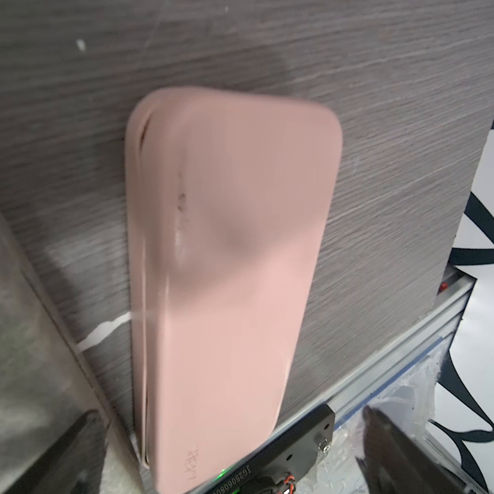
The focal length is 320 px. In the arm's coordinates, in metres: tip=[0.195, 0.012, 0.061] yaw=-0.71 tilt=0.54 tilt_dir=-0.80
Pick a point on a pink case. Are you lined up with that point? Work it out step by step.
Pink case: at (233, 160)
Spot straight below the gripper: (215, 372)
Gap right in the picture ≈ 0.007 m
Gap up in the picture ≈ 0.069 m
Picture right, in the arm's axes = (cos(yaw), sin(yaw)) = (cos(-0.71), sin(-0.71)) = (0.758, -0.652)
Picture up, in the arm's axes = (-sin(yaw), cos(yaw)) = (0.652, 0.758)
Move = gap right × picture right + gap up × picture up = 0.007 × (0.758, -0.652) + 0.069 × (0.652, 0.758) = (0.050, 0.048) m
Target = tip + move = (0.195, 0.012) + (0.050, 0.048) = (0.245, 0.060) m
Length of the move = √(0.050² + 0.048²) = 0.069 m
Lined up (within 0.02 m)? 0.069 ≥ 0.02, so no
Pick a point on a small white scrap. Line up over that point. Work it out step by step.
Small white scrap: at (103, 330)
Spot straight below the gripper: (215, 372)
Gap right in the picture ≈ -0.031 m
Gap up in the picture ≈ 0.007 m
Picture right, in the arm's axes = (cos(yaw), sin(yaw)) = (cos(-0.71), sin(-0.71)) = (0.758, -0.652)
Picture up, in the arm's axes = (-sin(yaw), cos(yaw)) = (0.652, 0.758)
Move = gap right × picture right + gap up × picture up = -0.031 × (0.758, -0.652) + 0.007 × (0.652, 0.758) = (-0.019, 0.026) m
Target = tip + move = (0.195, 0.012) + (-0.019, 0.026) = (0.176, 0.038) m
Length of the move = √((-0.019)² + 0.026²) = 0.032 m
Lined up to begin with (within 0.02 m)? 0.032 ≥ 0.02, so no
